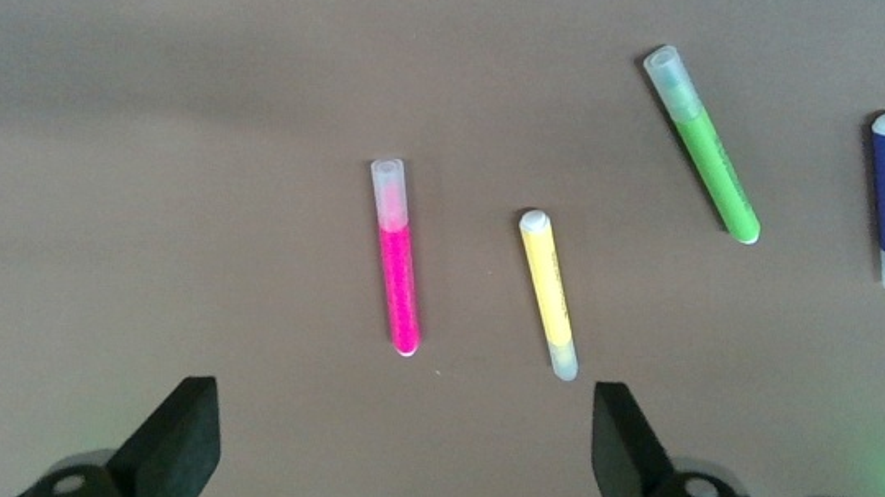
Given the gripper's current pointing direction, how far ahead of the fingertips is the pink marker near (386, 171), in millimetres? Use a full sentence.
For the fingertips to be even with the pink marker near (386, 171), the arm must advance 151 millimeters.
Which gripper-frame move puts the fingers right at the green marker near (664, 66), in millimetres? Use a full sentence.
The three-part move needed to put the fingertips on the green marker near (664, 66) is 110 millimeters right, 102 millimeters up and 133 millimeters forward.
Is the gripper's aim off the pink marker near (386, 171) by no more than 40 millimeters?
No.
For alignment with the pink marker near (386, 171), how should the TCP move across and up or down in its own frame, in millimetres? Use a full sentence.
It's 18 millimeters left and 53 millimeters up in the gripper's frame.
